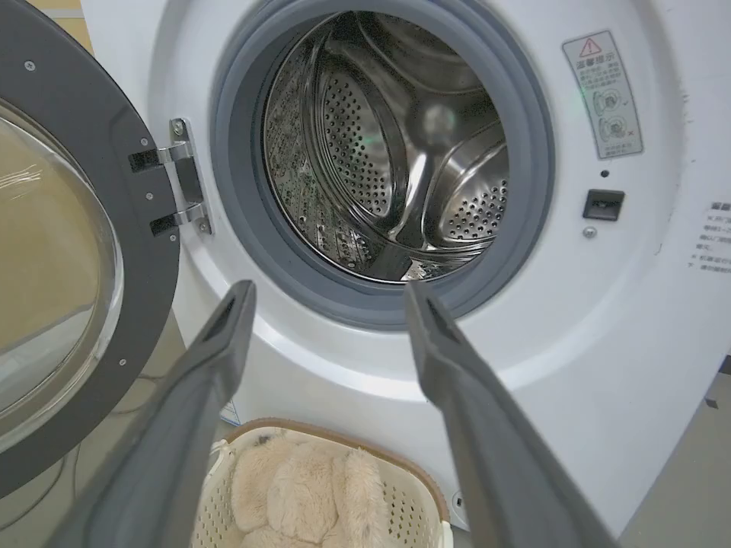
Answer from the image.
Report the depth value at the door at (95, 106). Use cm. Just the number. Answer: 31.6
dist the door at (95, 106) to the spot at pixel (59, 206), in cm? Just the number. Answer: 9.9
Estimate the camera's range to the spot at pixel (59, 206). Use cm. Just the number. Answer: 31.0
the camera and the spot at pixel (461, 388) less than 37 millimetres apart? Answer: no
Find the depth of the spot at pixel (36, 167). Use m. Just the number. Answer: 0.286
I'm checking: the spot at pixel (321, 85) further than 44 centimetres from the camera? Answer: yes
